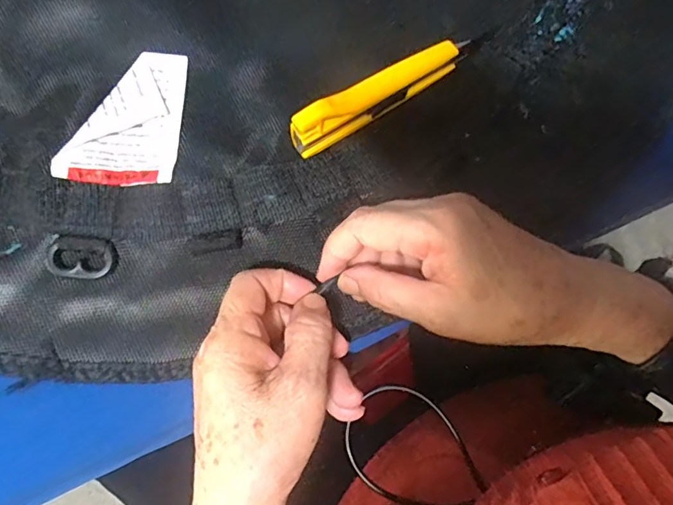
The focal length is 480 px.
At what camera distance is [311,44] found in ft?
1.12

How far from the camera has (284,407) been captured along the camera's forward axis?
228 millimetres

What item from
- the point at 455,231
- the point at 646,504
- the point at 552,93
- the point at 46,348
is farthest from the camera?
the point at 552,93

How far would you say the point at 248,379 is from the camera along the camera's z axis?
0.765ft

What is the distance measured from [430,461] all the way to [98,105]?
0.33 meters

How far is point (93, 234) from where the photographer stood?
303 millimetres

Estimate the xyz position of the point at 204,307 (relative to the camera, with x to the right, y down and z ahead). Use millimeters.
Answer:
(-84, 35, 305)

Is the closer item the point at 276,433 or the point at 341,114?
the point at 276,433

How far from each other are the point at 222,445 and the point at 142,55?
25.7cm

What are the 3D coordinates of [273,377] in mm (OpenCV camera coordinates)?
(-32, 62, 240)

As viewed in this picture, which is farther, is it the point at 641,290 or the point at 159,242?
the point at 159,242

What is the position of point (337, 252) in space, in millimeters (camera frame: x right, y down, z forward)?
(0, 0, 276)

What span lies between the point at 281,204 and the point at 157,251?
8.4cm

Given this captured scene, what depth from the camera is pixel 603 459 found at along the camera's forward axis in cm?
21.5

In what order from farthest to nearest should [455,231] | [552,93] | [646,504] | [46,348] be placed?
[552,93] > [46,348] > [455,231] > [646,504]

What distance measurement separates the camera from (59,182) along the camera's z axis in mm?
308

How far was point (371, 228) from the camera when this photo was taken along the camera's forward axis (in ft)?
0.84

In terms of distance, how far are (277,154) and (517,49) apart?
192mm

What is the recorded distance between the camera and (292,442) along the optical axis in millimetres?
226

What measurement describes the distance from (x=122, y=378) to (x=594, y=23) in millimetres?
409

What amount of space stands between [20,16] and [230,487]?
32.7 centimetres

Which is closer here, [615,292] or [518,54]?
[615,292]

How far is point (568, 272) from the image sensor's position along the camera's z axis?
0.24m
